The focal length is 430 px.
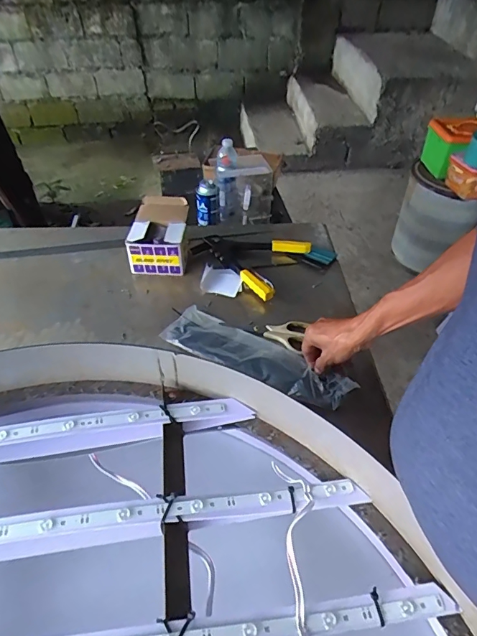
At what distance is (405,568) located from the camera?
0.448 m

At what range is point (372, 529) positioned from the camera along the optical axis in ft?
1.560

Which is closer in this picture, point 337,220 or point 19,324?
point 19,324

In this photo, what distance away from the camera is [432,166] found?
192.7 cm

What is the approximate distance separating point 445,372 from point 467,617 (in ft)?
0.886

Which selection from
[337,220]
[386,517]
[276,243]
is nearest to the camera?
[386,517]

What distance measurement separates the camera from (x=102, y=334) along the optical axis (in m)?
0.781

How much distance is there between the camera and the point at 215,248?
0.963m

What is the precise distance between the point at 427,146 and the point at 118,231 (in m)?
1.560

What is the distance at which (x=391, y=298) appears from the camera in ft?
1.865

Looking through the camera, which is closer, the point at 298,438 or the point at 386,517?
the point at 386,517

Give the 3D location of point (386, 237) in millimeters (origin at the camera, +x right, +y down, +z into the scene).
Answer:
(822, -448, 2378)

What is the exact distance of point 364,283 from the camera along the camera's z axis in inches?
84.78

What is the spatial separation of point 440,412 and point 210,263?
66.1 cm

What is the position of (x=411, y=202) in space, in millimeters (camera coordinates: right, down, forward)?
(790, -525, 1955)

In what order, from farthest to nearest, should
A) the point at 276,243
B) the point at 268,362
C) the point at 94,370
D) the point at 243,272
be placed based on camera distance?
the point at 276,243 > the point at 243,272 > the point at 268,362 > the point at 94,370

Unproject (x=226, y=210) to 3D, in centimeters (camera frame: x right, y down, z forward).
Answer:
(-3.7, -33.8, 135.3)

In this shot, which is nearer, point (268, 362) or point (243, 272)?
point (268, 362)

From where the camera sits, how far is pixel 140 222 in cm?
92.3

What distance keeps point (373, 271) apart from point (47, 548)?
6.701 feet

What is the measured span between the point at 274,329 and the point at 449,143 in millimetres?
1507

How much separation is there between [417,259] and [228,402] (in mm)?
1714

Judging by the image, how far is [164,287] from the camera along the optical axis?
90.4cm
